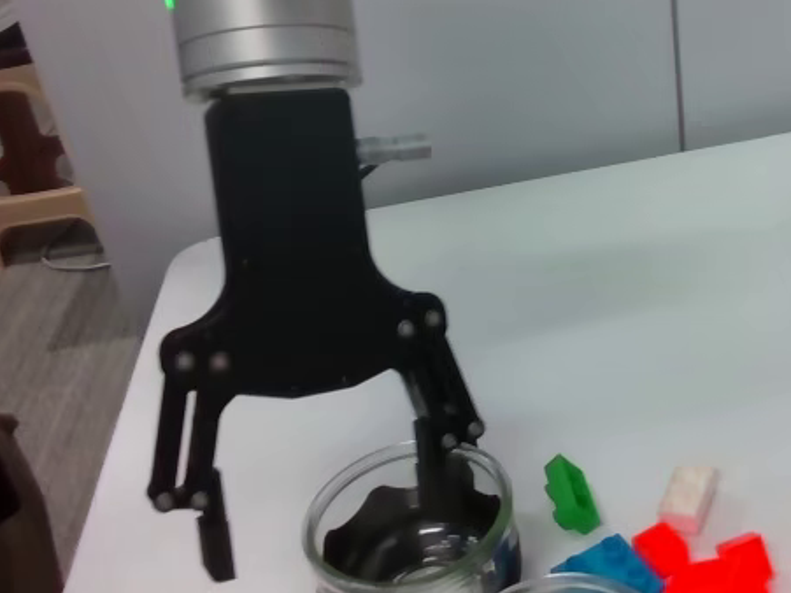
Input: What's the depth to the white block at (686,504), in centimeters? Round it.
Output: 42 cm from the camera.
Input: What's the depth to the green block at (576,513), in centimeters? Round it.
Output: 42 cm from the camera.
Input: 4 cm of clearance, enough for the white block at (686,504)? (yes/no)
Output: yes
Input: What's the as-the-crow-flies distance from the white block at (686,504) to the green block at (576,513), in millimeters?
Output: About 44 mm.
